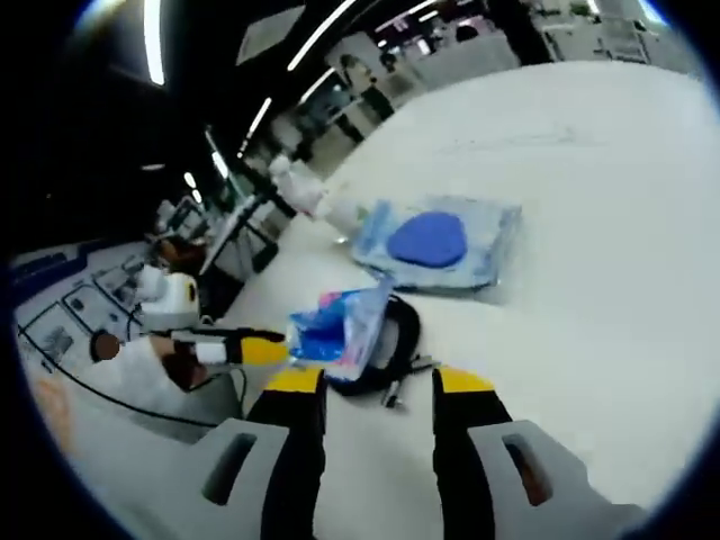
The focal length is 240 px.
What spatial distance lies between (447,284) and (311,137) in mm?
4585

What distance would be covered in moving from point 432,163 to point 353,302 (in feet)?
1.031

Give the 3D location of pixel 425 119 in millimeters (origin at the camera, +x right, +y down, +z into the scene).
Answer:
(155, -417, 587)

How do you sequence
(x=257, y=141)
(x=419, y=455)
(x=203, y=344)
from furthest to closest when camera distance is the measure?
(x=257, y=141), (x=203, y=344), (x=419, y=455)

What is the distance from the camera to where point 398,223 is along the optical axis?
316mm

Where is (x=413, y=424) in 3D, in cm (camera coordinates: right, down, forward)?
(3.3, 12.7, 15.6)

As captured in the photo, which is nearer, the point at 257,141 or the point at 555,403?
the point at 555,403

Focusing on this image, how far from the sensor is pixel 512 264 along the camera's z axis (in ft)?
0.620

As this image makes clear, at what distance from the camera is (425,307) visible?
22.3 centimetres

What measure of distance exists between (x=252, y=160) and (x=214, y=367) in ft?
15.793

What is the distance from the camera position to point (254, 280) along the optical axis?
1.952 feet

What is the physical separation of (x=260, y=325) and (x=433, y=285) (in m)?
0.352

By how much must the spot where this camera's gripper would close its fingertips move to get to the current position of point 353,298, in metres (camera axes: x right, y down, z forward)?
(-0.027, -0.026, 0.072)

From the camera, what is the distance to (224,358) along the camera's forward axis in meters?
0.190

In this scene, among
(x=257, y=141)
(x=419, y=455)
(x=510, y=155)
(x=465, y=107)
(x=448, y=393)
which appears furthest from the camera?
(x=257, y=141)

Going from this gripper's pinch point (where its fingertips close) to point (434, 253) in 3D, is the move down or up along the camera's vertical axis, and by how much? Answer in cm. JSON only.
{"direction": "up", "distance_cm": 6.6}

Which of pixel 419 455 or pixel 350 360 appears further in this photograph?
pixel 350 360

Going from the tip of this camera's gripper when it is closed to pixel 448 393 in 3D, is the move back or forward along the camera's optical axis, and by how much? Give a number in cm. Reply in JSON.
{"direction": "back", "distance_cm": 4.9}

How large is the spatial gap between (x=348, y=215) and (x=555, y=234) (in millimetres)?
252

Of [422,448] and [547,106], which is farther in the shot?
[547,106]

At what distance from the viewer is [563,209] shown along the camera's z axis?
179mm

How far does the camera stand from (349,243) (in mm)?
392

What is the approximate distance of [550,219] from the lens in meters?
0.185

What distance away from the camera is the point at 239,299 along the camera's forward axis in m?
0.594

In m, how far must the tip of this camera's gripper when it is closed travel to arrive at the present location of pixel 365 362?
0.061

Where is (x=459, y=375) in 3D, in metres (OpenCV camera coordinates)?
(0.038, 0.048, 0.090)

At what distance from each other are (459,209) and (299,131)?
4.553m
